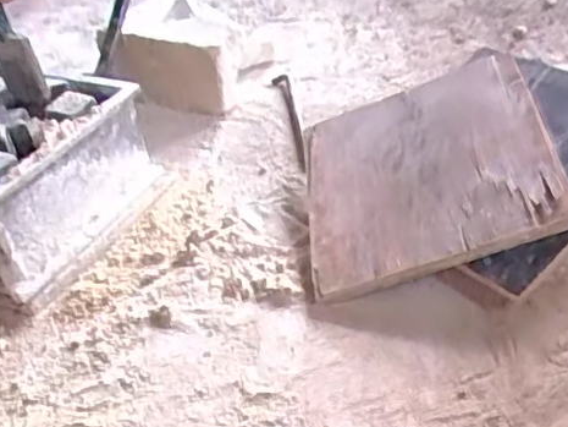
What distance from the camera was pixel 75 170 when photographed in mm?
711

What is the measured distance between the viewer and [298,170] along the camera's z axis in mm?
839

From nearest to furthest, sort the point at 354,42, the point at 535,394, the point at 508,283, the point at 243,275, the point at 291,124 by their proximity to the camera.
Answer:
the point at 535,394
the point at 508,283
the point at 243,275
the point at 291,124
the point at 354,42

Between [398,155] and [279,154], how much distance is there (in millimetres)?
179

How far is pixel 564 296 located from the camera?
2.081ft

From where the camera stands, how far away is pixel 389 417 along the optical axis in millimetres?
562

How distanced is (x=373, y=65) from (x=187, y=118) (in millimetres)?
290

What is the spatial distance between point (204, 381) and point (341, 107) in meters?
0.464

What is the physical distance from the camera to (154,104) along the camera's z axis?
3.017 feet

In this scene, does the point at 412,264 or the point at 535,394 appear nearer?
the point at 535,394

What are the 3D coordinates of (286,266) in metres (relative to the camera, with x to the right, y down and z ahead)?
(0.003, 0.052, 0.702)

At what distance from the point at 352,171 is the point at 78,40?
574mm

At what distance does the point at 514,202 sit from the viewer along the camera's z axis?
2.101ft

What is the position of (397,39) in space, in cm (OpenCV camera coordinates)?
(17.9, -27.3, 111.7)

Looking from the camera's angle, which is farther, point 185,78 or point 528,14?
point 528,14

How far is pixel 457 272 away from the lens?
642 mm

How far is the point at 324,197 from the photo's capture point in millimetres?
730

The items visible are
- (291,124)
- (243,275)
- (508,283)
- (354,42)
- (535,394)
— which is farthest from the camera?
(354,42)

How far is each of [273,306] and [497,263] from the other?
21.0 cm

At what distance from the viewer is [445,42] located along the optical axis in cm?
108.6

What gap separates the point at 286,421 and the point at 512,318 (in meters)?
0.218

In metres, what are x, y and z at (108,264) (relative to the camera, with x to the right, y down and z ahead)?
(-0.178, 0.052, 0.736)

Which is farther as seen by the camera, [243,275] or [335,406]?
[243,275]
